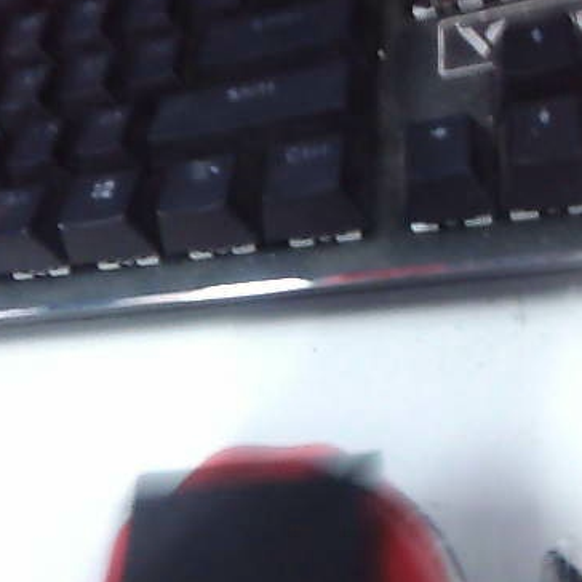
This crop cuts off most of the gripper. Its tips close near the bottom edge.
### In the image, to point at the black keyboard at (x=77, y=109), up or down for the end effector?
Up, as the camera sees it.

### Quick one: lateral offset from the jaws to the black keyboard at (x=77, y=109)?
My estimate is 5.4 cm left.

